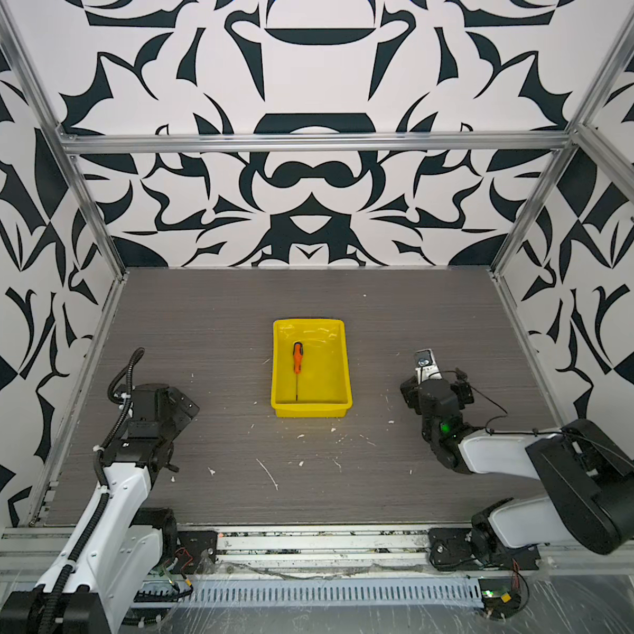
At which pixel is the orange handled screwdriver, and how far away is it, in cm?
(297, 351), 101.8 cm
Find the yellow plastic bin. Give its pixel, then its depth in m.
(310, 374), 0.996 m
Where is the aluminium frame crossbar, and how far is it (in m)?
(65, 142), 0.931 m
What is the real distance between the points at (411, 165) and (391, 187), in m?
0.078
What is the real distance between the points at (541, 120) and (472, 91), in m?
0.190
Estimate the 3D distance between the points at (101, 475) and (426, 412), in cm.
54.7
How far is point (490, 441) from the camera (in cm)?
60.7
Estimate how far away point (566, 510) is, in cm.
46.5
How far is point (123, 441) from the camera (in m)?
0.615
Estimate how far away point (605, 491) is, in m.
0.456
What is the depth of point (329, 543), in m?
0.765
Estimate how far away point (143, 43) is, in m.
0.808
